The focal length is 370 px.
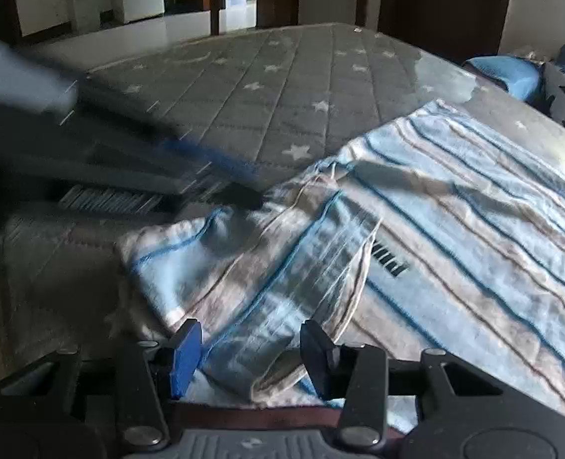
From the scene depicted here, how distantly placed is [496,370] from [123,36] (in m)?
3.89

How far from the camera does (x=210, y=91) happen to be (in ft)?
1.30

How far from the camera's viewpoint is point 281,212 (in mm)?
231

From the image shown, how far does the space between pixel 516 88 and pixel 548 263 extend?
1137mm

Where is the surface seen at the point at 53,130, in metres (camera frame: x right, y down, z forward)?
(-0.071, -0.032, 0.097)

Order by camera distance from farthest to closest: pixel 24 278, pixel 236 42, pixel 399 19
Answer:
pixel 399 19 > pixel 236 42 > pixel 24 278

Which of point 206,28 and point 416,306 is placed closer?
point 416,306

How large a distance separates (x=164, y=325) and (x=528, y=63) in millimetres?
1675

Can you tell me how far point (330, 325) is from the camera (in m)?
0.18

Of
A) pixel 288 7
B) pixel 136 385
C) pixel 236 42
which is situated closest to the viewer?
pixel 136 385

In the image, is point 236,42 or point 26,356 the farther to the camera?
point 236,42

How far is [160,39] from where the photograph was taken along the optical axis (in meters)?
3.15

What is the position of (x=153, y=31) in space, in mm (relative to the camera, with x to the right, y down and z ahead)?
(-1261, -2019, 3198)

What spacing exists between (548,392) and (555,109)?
4.646 ft

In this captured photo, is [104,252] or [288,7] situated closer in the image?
[104,252]

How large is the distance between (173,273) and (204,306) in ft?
0.09

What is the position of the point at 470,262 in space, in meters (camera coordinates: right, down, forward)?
(0.128, 0.021, 0.227)

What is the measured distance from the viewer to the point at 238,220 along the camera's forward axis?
22.4 cm

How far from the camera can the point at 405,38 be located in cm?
216.9

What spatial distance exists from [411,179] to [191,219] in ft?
0.55

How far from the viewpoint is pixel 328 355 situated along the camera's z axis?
0.332 ft

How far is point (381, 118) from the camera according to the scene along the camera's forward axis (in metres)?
0.36

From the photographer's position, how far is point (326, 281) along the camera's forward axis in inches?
7.94
